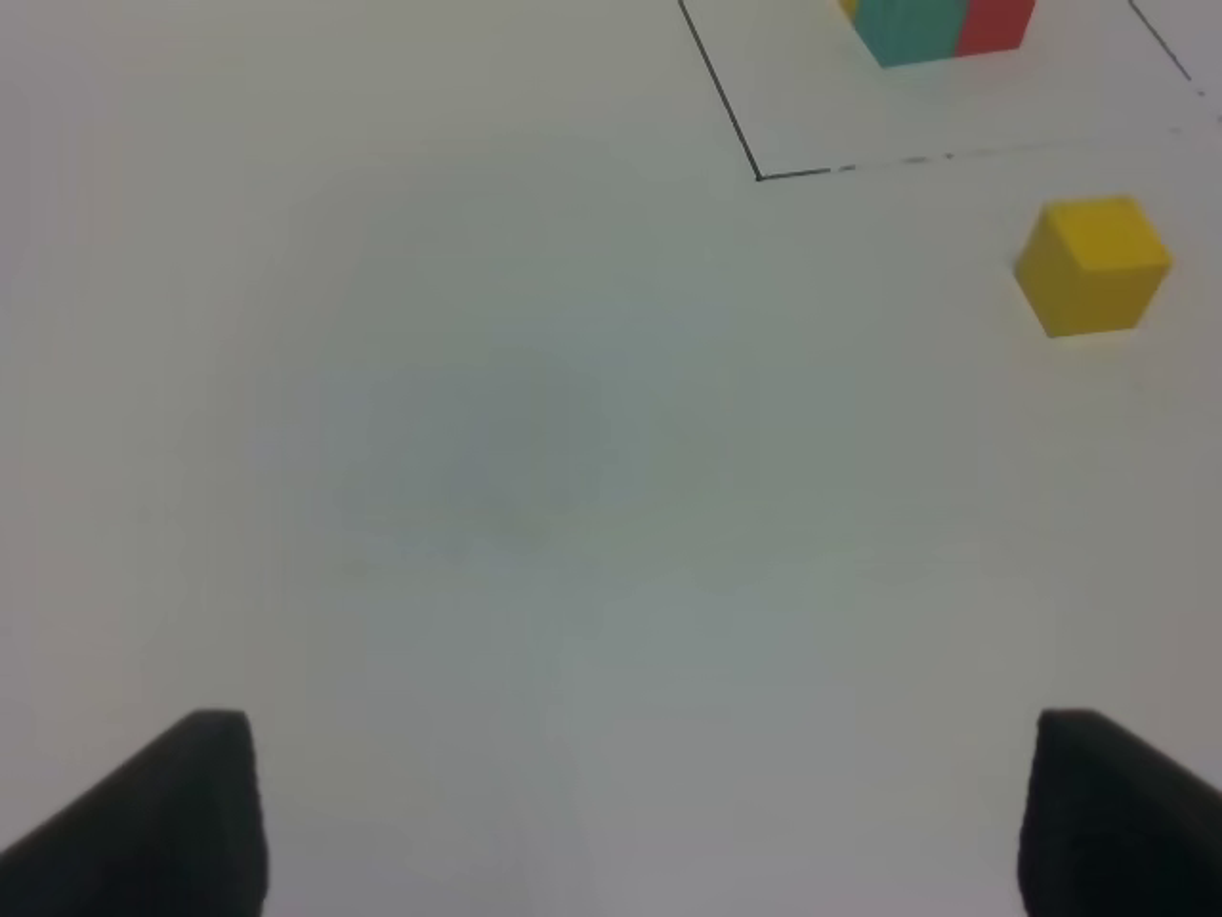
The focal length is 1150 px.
Operator: Would the yellow cube at column 1089, row 266 go between two walls 2 inches apart?
Robot: No.
Operator: Tell me the distance between the camera and the yellow cube at column 1089, row 266. Round it.
Robot: 18 inches.
